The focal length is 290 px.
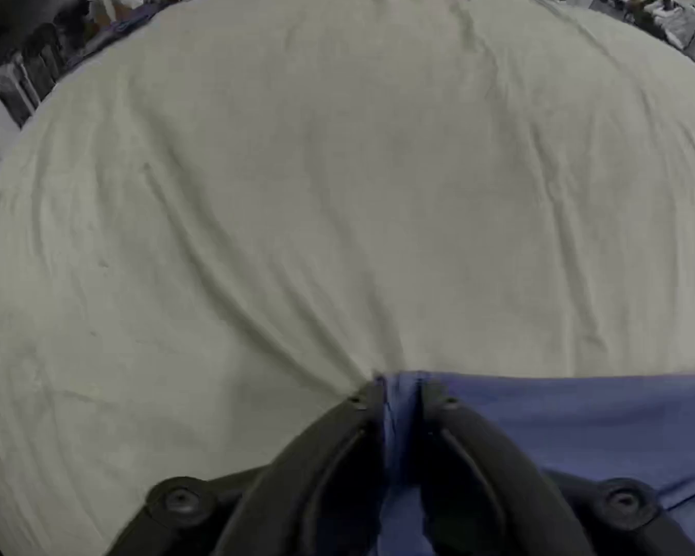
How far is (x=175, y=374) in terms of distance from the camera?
0.378 ft

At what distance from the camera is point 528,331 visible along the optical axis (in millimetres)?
107

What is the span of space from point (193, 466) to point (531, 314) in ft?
0.527

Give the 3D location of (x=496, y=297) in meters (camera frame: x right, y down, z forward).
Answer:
(0.063, 0.009, 0.113)

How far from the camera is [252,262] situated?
130 millimetres

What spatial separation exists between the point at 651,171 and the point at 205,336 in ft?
0.981

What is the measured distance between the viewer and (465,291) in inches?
4.53

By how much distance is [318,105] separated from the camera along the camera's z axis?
0.167 metres

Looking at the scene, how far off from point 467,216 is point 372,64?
0.494 ft

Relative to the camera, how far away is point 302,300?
0.121 meters

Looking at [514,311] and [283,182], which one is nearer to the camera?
[514,311]

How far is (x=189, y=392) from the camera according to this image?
0.112 meters

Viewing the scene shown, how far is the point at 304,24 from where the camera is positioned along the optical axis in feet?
0.768

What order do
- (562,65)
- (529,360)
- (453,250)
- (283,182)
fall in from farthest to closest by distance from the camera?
(562,65), (283,182), (453,250), (529,360)

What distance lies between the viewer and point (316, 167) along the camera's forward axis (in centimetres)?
14.6

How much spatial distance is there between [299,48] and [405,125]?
15.0cm

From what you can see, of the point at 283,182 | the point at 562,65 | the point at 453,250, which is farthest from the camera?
the point at 562,65

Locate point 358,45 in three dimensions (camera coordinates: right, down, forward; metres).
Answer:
(0.001, -0.199, 0.200)

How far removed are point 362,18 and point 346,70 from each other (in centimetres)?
12.8

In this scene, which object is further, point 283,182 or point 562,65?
point 562,65

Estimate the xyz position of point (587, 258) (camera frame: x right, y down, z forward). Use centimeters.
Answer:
(11.8, -0.8, 11.2)

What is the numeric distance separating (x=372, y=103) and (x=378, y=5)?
0.759 feet
